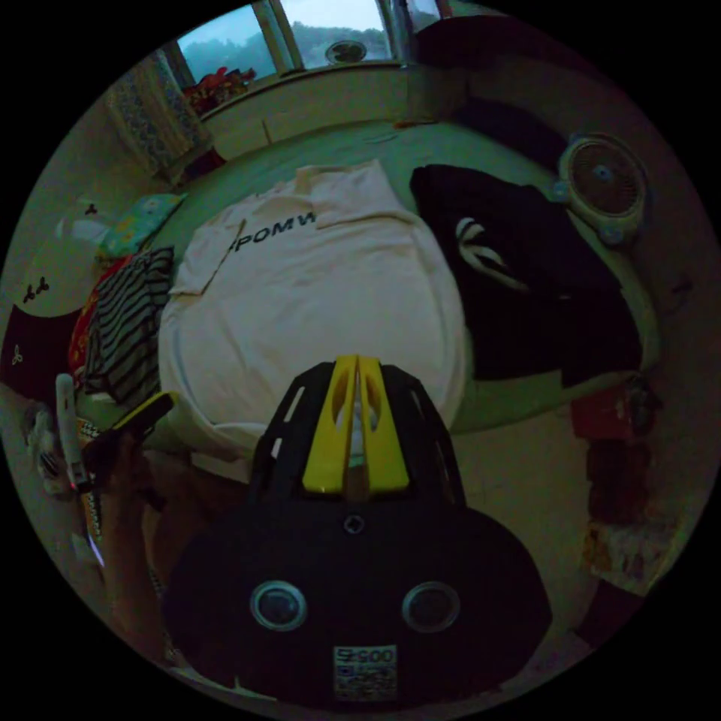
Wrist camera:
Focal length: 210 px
| the surface at 462,263 range from camera | 0.222 m |
| z offset the surface at 185,349 from the surface at 472,520 | 0.255 m |
| deeper of the surface at 535,341 and the surface at 320,478 | The surface at 535,341 |
